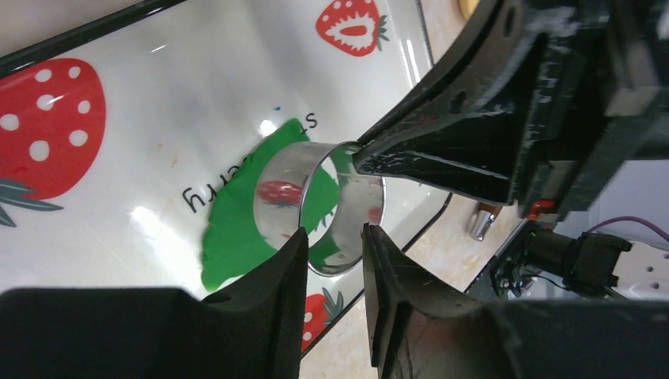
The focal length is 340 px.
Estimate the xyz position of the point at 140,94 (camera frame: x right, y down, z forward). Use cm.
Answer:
(-10.8, -5.1, 18.3)

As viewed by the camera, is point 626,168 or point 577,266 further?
point 626,168

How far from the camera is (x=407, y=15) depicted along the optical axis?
0.940 ft

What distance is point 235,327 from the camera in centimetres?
4.4

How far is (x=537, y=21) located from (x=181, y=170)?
19.1cm

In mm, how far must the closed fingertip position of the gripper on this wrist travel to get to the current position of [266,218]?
54

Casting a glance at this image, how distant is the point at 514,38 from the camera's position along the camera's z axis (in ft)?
0.29

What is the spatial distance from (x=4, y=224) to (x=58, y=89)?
0.07 metres

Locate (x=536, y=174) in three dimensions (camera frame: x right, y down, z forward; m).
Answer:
(0.071, -0.006, 0.122)

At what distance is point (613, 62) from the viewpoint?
7.8 cm

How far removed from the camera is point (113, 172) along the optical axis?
0.601ft

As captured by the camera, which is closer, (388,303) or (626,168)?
(388,303)

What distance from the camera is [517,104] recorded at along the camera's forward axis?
4.40 inches

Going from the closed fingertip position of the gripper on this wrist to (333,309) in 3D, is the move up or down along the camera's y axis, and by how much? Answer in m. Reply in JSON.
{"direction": "down", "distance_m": 0.089}

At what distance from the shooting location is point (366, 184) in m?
0.21

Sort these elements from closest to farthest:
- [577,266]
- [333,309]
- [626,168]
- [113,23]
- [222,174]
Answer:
1. [113,23]
2. [222,174]
3. [333,309]
4. [577,266]
5. [626,168]

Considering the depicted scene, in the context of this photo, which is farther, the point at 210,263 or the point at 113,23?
the point at 210,263

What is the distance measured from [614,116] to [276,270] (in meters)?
0.10

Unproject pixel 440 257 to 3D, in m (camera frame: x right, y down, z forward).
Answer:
(0.122, 0.083, 0.414)

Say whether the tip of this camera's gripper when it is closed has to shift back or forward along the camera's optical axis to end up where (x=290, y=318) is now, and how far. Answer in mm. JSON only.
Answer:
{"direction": "back", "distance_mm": 63}

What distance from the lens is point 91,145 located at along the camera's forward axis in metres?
0.17

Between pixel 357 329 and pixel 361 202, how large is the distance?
190 millimetres

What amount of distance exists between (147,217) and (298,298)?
0.455 ft

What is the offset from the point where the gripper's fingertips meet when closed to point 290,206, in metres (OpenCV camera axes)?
(-0.025, -0.011, 0.022)

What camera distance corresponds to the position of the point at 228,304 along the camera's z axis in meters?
0.07

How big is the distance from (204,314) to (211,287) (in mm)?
216

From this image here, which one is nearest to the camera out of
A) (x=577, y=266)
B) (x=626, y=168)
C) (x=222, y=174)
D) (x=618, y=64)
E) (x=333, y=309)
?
(x=618, y=64)
